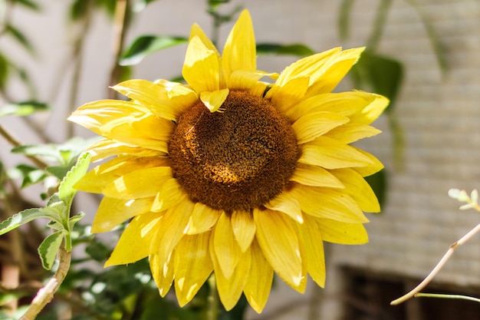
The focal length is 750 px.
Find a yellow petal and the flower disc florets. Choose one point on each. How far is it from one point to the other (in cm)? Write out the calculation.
Yellow petal: at (116, 171), depth ~ 37.2 cm
Flower disc florets: at (233, 153), depth ~ 37.8 cm
Gap in the image plane ~ 5.9 cm
Depth gap = 37.8 - 37.2 = 0.6 cm
Total distance = sqrt(gap in the image plane**2 + depth gap**2) = sqrt(5.9**2 + 0.6**2) = 5.9 cm
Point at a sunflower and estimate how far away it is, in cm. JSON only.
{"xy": [235, 169], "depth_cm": 37.4}
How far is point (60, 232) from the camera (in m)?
0.35
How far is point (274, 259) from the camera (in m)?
0.36
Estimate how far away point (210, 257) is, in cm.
37.6
